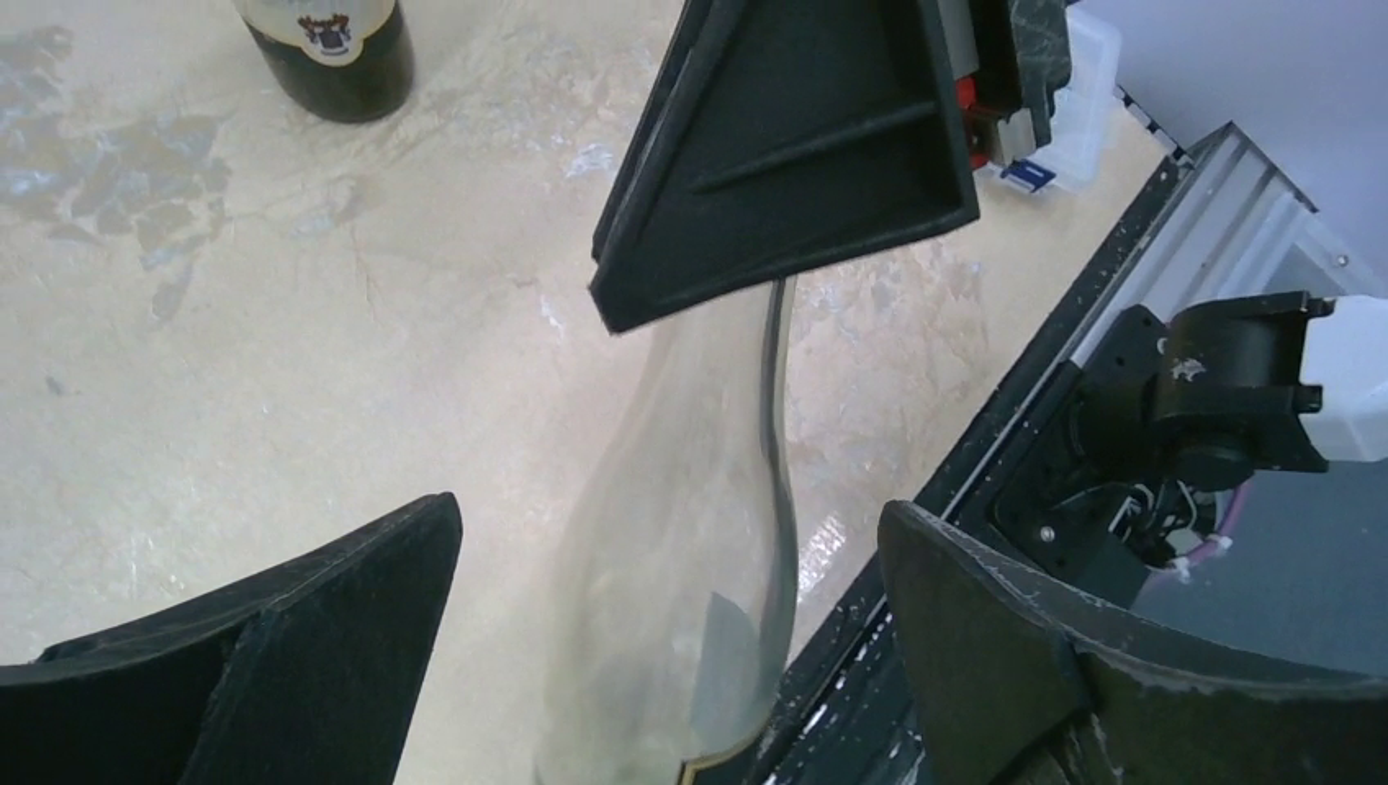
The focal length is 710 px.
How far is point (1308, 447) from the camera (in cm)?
31.6
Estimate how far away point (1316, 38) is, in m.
0.48
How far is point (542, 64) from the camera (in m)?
0.43
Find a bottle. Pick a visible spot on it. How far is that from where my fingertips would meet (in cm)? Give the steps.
Where the fingertips would meet: at (668, 512), depth ~ 14.8 cm
Bottle: at (676, 548), depth ~ 39.0 cm
Ahead = object depth - fingertip depth = 39.0 - 14.8 = 24.2 cm
Right of the fingertips ~ -0.7 cm
Down from the fingertips ~ 6.0 cm
Total distance = sqrt(ahead**2 + right**2 + down**2) = sqrt(24.2**2 + (-0.7)**2 + 6.0**2) = 24.9 cm
